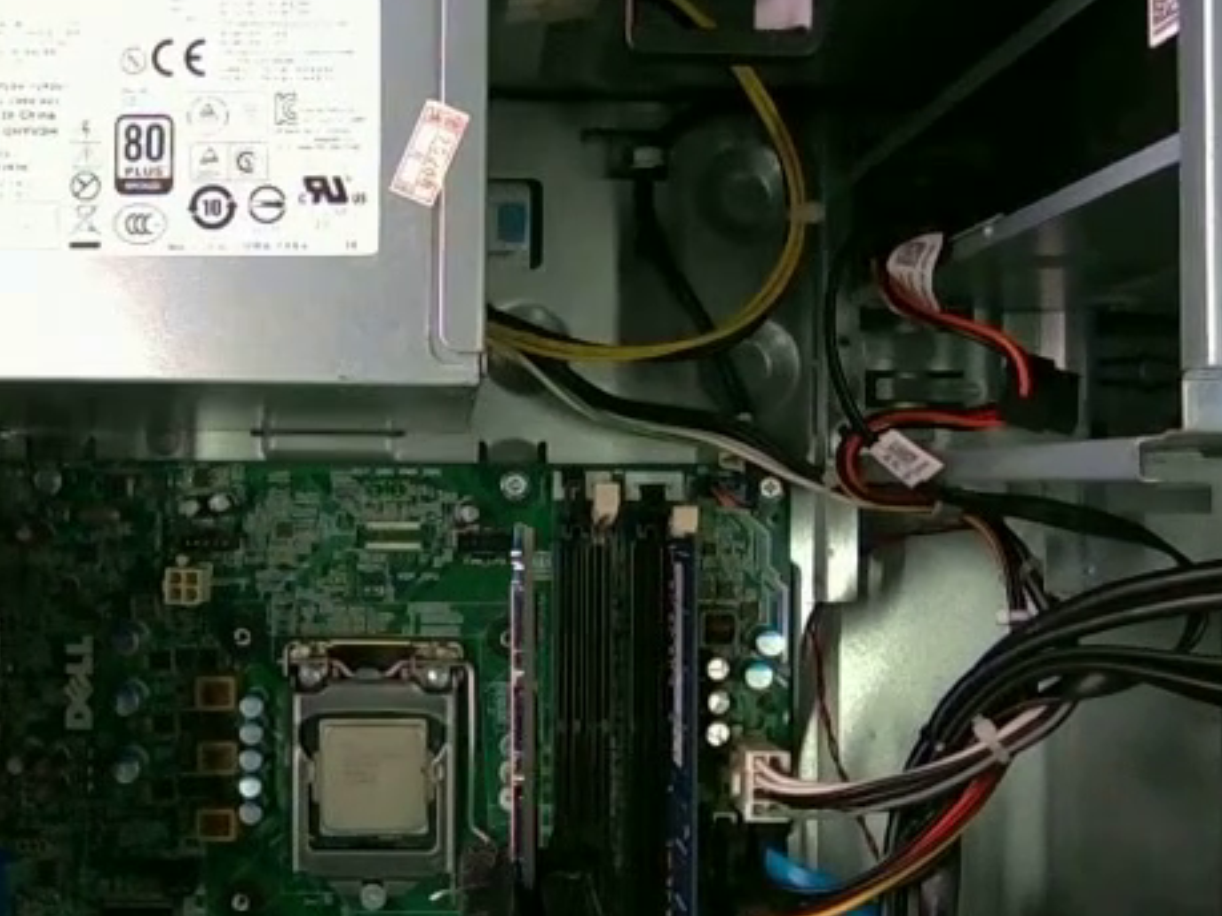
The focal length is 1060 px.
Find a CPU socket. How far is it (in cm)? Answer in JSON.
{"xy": [376, 768], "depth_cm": 29.1}
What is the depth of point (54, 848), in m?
0.29
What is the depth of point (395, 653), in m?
0.29
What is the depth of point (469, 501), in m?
0.30
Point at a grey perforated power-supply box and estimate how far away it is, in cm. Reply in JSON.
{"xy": [123, 123], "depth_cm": 15.7}
